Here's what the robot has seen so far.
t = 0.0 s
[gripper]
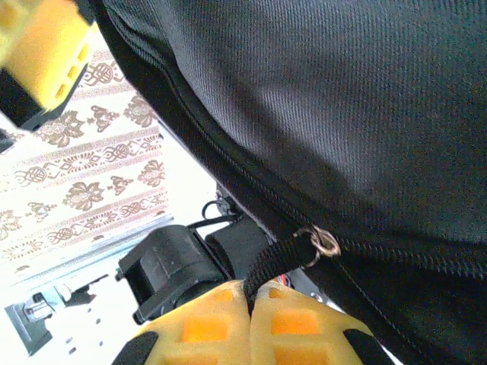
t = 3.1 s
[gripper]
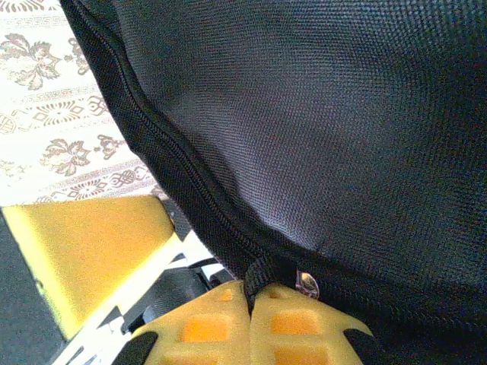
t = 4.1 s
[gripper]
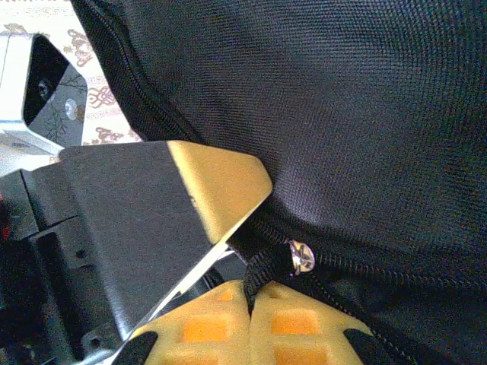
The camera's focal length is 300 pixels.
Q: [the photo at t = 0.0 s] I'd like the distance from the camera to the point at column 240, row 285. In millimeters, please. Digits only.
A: 86
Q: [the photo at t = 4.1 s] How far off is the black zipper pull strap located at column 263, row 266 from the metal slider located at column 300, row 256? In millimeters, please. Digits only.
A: 16
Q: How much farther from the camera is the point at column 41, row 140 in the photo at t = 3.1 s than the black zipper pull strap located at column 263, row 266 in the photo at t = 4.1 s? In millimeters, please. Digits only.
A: 332
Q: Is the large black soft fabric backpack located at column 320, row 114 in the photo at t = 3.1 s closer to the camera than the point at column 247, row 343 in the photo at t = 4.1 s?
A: no
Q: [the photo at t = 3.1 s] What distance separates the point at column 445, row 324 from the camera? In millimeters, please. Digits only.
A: 78
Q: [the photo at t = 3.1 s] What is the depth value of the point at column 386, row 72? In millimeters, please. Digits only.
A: 75
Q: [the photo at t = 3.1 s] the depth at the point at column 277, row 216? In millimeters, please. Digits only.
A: 104
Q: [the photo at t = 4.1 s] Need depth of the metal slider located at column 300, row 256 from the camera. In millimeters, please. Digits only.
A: 96
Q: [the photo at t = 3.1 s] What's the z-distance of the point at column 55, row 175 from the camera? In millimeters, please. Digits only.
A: 455
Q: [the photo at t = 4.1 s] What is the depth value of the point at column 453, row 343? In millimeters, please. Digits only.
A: 75
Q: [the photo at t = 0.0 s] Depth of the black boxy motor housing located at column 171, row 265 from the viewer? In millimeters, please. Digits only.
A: 264
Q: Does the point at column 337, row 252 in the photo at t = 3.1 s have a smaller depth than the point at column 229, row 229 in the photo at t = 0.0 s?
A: yes
